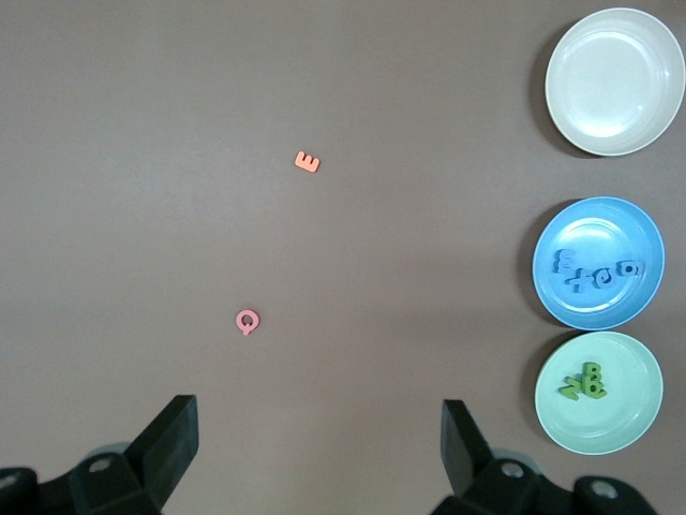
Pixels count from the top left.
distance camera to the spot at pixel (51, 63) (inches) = 23
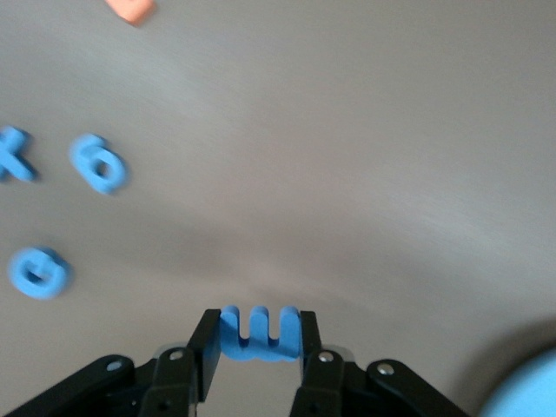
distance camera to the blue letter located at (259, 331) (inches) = 6
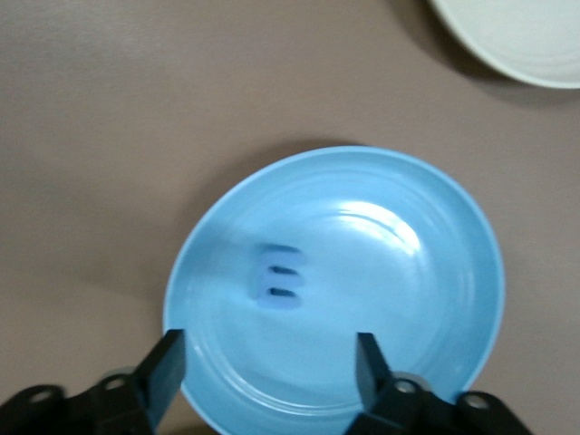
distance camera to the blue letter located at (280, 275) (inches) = 8
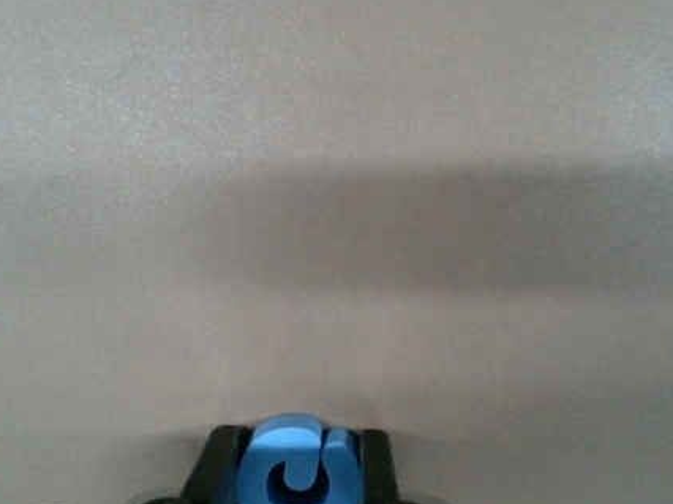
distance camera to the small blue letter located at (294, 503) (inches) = 6
